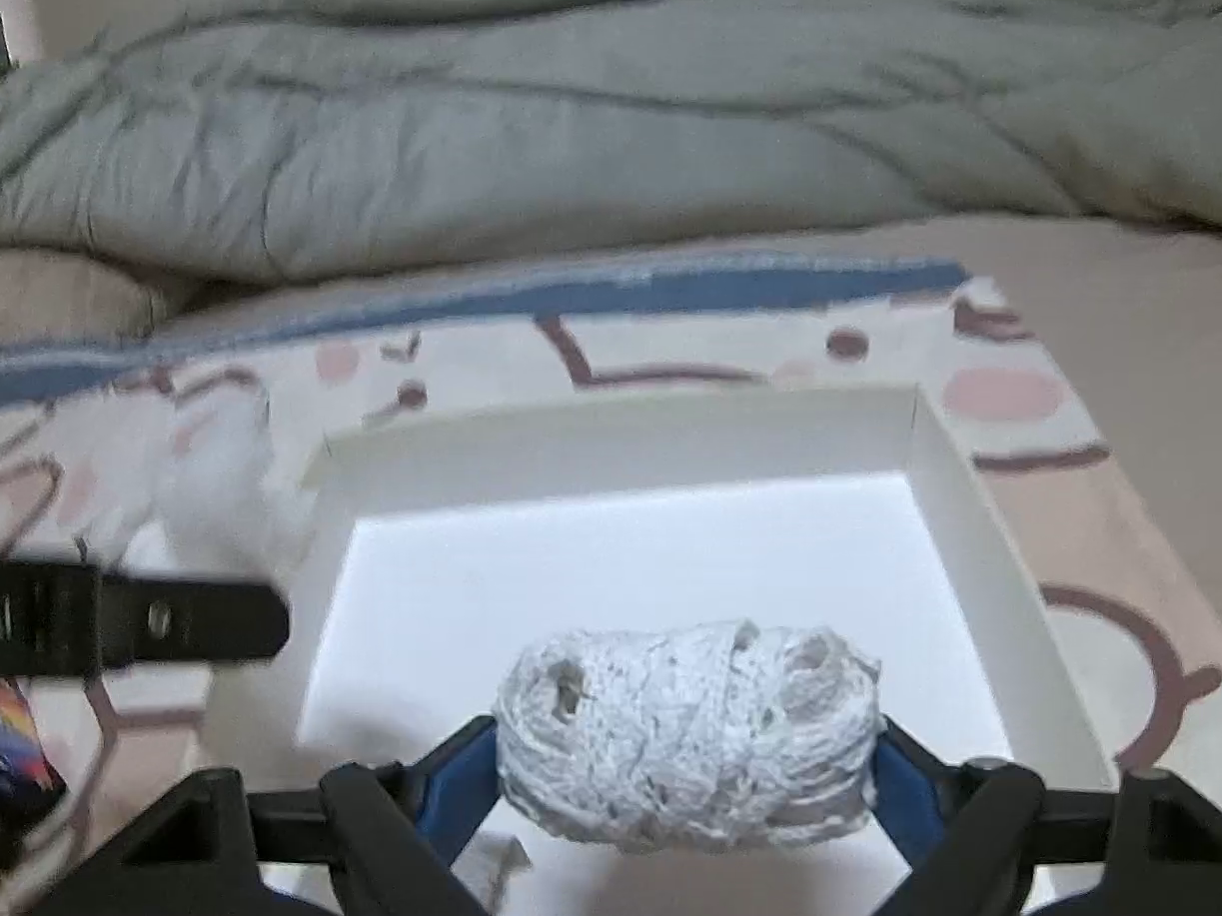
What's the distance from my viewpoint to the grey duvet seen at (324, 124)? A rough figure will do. 551 mm
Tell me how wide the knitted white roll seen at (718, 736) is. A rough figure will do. 36 mm
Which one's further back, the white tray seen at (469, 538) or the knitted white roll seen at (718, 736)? the white tray
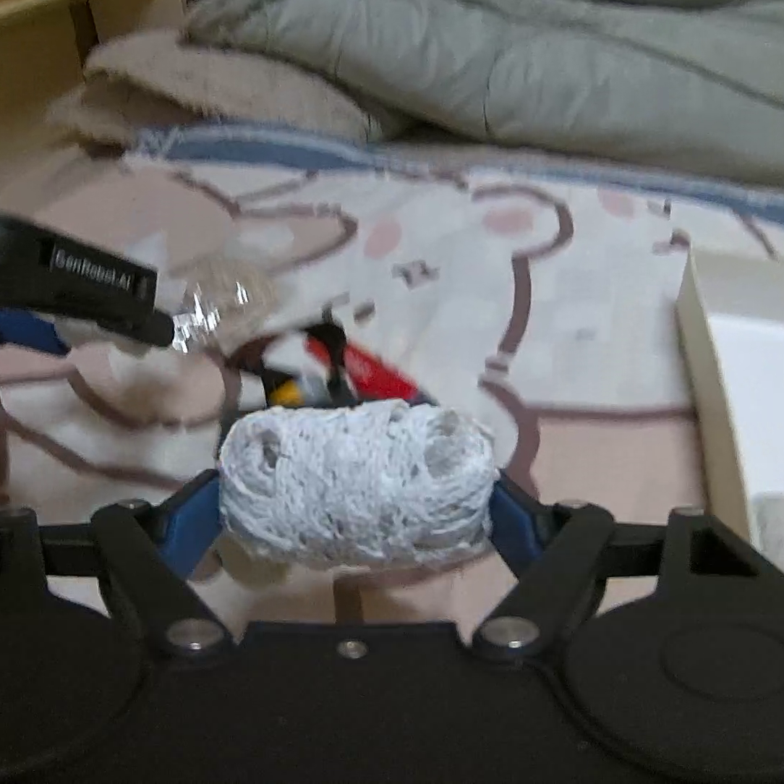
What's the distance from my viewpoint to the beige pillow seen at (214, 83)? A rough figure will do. 604 mm
